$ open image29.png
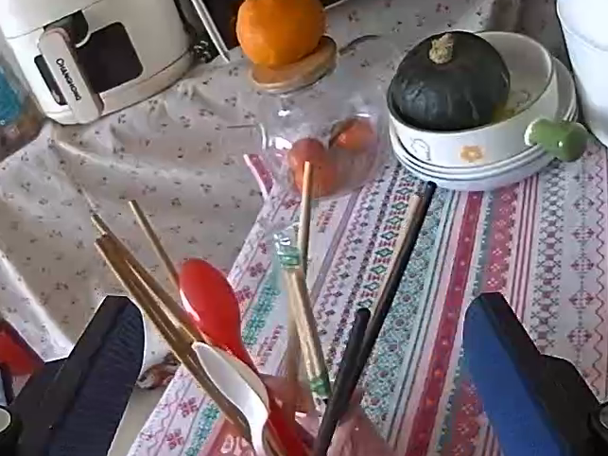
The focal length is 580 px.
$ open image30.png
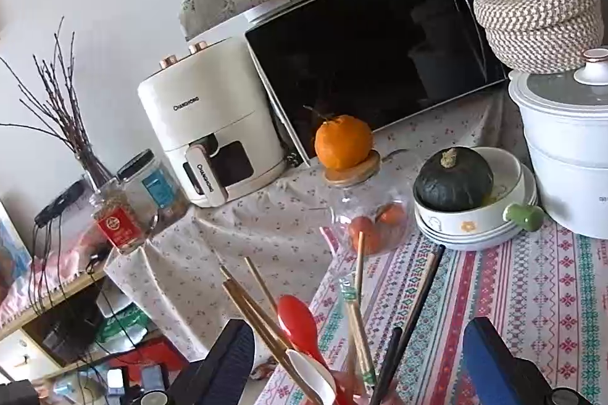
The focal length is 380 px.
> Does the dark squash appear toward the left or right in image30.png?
Right
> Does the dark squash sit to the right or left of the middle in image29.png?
Right
